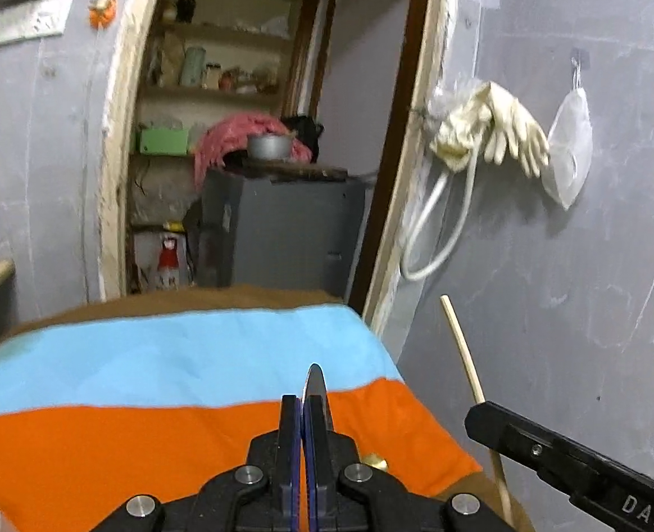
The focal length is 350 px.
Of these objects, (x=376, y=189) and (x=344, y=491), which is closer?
(x=344, y=491)

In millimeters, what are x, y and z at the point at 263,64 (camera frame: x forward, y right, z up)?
(1797, -347, 1216)

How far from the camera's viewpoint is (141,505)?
54mm

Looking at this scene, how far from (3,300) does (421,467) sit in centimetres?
82.6

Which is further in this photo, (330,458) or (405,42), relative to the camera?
(405,42)

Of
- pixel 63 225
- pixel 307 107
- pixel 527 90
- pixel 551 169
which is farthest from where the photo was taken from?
pixel 307 107

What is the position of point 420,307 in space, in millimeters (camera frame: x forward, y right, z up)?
(1012, 282, -119)

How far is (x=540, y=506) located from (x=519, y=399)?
0.28 m

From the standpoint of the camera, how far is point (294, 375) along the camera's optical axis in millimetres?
365

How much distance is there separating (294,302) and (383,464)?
0.28 metres

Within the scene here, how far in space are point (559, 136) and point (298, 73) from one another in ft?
5.17

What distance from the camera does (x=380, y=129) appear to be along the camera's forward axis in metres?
1.26

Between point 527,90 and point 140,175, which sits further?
point 140,175

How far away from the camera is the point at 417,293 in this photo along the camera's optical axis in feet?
3.29

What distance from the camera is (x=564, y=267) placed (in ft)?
2.01

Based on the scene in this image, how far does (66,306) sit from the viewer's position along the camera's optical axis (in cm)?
58.7

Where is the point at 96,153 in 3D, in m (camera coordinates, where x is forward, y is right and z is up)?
(0.533, -0.430, 0.234)

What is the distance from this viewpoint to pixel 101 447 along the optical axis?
207mm

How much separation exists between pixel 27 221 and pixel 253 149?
986 mm

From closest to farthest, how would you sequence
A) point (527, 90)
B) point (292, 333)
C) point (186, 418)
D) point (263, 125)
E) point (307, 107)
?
1. point (186, 418)
2. point (292, 333)
3. point (527, 90)
4. point (263, 125)
5. point (307, 107)

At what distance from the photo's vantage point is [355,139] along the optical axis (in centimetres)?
142.2

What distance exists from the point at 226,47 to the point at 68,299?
172.5cm

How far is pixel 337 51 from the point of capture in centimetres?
154.3
